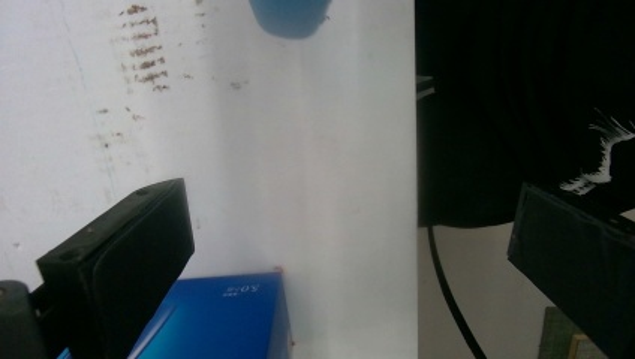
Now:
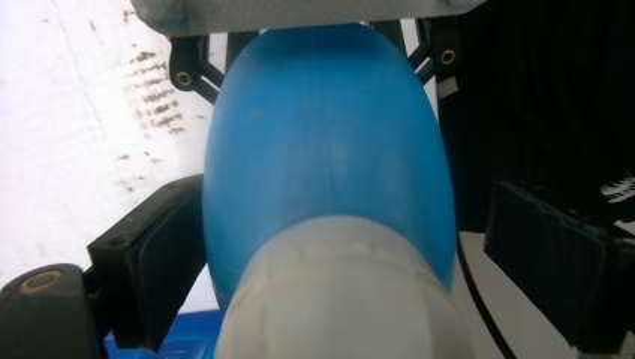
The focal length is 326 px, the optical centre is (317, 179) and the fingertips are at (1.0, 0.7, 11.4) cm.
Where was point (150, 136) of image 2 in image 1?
[133, 92]
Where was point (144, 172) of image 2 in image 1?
[123, 129]
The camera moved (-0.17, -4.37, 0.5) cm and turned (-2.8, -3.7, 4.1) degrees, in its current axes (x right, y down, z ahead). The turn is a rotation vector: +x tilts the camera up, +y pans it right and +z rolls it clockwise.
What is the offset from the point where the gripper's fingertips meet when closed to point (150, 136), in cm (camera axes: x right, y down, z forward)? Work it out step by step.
Match in image 1: (133, 92)
Lens distortion: small
Without the rotation = (133, 92) rotated by (2.8, 3.7, -4.1) degrees = (152, 90)
Disparity in y = 90 − 136 = -46 px
Pixels from centre = 90 − 179 = -89 px
Depth = (focal length × move down − pixels from centre × move ahead) ÷ disparity = (326 × (-4.37) − (-89) × 0.5) ÷ (-46) = (-1424.62 − (-44.5)) ÷ (-46) = -1380.12 ÷ (-46) = 30.0 cm
Right of the camera = (x − centre x) × depth ÷ focal length = (150 − 317) × 30.0 ÷ 326 = -15.4 cm
Down from the camera = (y − centre y) × depth ÷ focal length = (136 − 179) × 30.0 ÷ 326 = -4.0 cm
From the fingertips = (right, down, depth) − fingertips = (-15.4, -4.0, 30.0) − (1.0, 0.7, 11.4) = (-16.4, -4.7, 18.6) cm
If I closed now, would that point be between the fingertips? no
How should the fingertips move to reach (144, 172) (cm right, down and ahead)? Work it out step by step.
Match in image 1: (123, 129)
Lens distortion: small
Without the rotation = (123, 129) rotated by (2.8, 3.7, -4.1) degrees = (146, 128)
Disparity in y = 128 − 172 = -44 px
Pixels from centre = 128 − 179 = -51 px
Depth = (focal length × move down − pixels from centre × move ahead) ÷ disparity = (326 × (-4.37) − (-51) × 0.5) ÷ (-44) = (-1424.62 − (-25.5)) ÷ (-44) = -1399.12 ÷ (-44) = 31.8 cm
Right of the camera = (x − centre x) × depth ÷ focal length = (144 − 317) × 31.8 ÷ 326 = -16.9 cm
Down from the camera = (y − centre y) × depth ÷ focal length = (172 − 179) × 31.8 ÷ 326 = -0.7 cm
From the fingertips = (right, down, depth) − fingertips = (-16.9, -0.7, 31.8) − (1.0, 0.7, 11.4) = (-17.9, -1.4, 20.4) cm
If I closed now, would that point be between the fingertips? no
